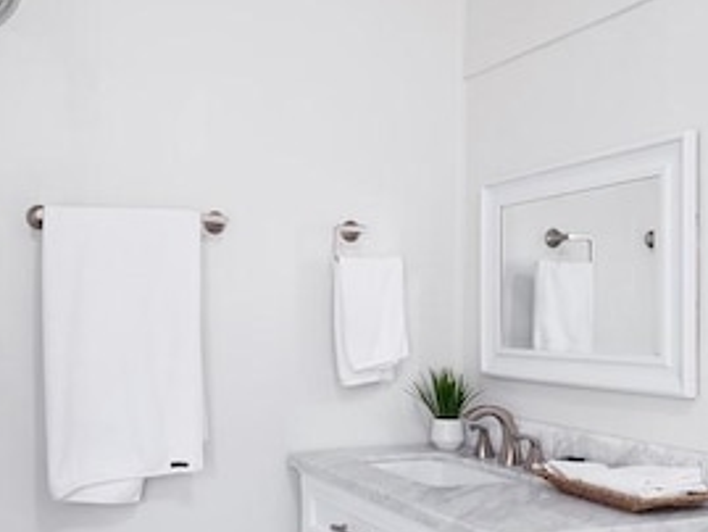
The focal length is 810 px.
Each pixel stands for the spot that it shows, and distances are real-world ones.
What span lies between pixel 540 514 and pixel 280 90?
1288 mm

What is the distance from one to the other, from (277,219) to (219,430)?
0.58 meters

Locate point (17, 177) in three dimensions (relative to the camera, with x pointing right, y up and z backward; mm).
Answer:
(-800, 206, -1867)

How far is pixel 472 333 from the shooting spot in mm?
2360

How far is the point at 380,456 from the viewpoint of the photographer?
2.10m

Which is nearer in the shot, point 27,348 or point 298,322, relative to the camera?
point 27,348

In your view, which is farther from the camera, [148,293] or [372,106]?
[372,106]

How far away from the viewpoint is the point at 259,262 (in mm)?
2142

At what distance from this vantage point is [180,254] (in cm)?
195

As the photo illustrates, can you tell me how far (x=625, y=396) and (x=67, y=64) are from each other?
4.95ft

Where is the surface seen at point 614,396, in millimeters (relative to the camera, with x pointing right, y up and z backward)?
(578, -303, -1890)

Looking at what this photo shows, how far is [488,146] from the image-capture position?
2349mm

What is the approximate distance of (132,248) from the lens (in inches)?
74.5

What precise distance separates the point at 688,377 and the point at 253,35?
4.40ft

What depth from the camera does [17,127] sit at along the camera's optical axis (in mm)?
1882

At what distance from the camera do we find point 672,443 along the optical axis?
1.74m

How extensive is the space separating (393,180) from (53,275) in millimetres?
994

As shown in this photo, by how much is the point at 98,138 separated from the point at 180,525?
990mm

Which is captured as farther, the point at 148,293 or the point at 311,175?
the point at 311,175

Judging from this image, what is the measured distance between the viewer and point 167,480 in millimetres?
1971

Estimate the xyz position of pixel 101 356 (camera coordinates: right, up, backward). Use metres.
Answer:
(-0.60, -0.21, -1.83)
